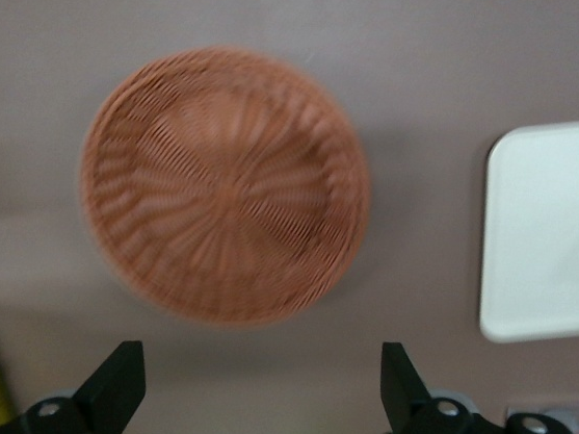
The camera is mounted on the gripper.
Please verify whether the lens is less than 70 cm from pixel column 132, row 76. Yep
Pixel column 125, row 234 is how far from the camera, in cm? 44.8
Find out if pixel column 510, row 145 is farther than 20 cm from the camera Yep
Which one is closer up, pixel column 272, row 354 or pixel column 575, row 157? pixel column 575, row 157
